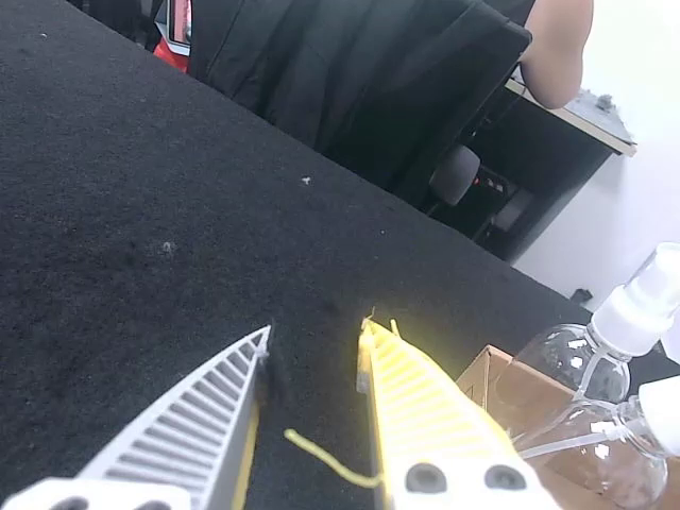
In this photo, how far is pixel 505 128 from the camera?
109.1 centimetres

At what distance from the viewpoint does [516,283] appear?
41.0 centimetres

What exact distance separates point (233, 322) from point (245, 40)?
1.178ft

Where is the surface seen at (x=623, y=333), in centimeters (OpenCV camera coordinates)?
(10.3, 2.9, 16.9)

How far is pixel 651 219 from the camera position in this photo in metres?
1.20

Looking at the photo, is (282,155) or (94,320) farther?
(282,155)

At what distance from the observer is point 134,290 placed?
24.7cm

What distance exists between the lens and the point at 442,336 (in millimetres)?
321

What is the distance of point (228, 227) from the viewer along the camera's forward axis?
0.31 metres

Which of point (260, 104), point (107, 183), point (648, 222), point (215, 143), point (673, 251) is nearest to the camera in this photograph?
point (673, 251)

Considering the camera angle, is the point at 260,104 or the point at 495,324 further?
the point at 260,104

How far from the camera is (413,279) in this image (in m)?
0.35

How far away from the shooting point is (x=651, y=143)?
3.901 feet

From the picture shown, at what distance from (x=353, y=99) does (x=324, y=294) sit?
0.29 meters

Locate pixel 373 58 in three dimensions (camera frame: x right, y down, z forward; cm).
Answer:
(4.7, -19.6, 49.7)

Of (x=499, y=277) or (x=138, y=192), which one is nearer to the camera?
(x=138, y=192)

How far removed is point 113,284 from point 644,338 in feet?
0.76

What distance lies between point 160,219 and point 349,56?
0.30m

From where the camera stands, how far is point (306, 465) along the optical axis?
0.22 m

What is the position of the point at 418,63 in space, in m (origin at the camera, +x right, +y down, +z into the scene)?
(0.093, -0.193, 0.500)

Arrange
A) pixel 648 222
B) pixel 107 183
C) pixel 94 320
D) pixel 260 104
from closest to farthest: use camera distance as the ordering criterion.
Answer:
pixel 94 320 → pixel 107 183 → pixel 260 104 → pixel 648 222

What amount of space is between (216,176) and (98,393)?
183mm

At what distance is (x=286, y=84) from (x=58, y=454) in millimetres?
433
